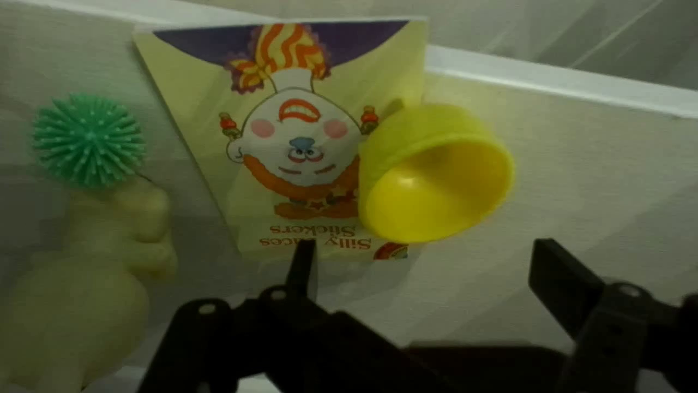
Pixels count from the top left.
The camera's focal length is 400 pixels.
Prompt: Set the gripper width for the yellow cup at (436, 178): how wide is it?
Response: 2.3 inches

Prompt: camera to the sticker booklet at (294, 136) distance pls
Response: 6.8 inches

Prompt: Find the distance between the yellow cup at (436, 178) and the sticker booklet at (294, 136).
Response: 2.5 inches

